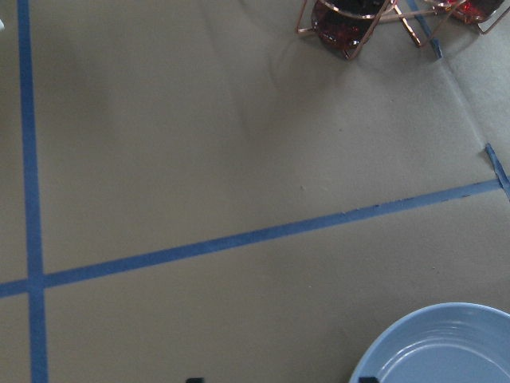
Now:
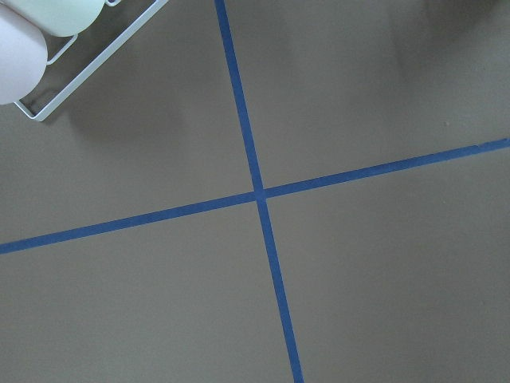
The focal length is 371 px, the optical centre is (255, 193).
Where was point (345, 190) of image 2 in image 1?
[170, 274]
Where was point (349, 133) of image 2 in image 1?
[178, 198]
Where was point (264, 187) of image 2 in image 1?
[45, 271]
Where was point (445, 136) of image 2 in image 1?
[303, 203]
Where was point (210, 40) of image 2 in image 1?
[4, 87]
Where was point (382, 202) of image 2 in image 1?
[223, 290]
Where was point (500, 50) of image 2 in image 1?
[354, 112]
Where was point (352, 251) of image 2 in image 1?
[177, 371]
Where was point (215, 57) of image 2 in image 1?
[6, 105]
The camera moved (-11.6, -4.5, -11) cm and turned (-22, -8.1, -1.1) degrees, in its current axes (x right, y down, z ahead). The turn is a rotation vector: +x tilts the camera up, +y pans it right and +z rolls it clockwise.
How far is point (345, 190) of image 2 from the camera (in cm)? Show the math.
Match in image 1: (170, 274)
Lens distortion: small
With the camera's turn undone = (170, 274) rotated by (22, 8.1, 1.1) degrees = (225, 128)
Shift in x = 225 − 345 = -120 px
Pixels from centre = 225 − 255 = -30 px
Depth = (focal length × move right − pixels from centre × move ahead) ÷ shift = (371 × (-11.6) − (-30) × (-11)) ÷ (-120) = (-4303.6 − 330) ÷ (-120) = -4633.6 ÷ (-120) = 38.6 cm
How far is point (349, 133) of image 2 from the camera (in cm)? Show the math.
Match in image 1: (178, 198)
Lens distortion: small
With the camera's turn undone = (178, 198) rotated by (22, 8.1, 1.1) degrees = (230, 49)
Shift in x = 230 − 349 = -119 px
Pixels from centre = 230 − 255 = -25 px
Depth = (focal length × move right − pixels from centre × move ahead) ÷ shift = (371 × (-11.6) − (-25) × (-11)) ÷ (-119) = (-4303.6 − 275) ÷ (-119) = -4578.6 ÷ (-119) = 38.5 cm
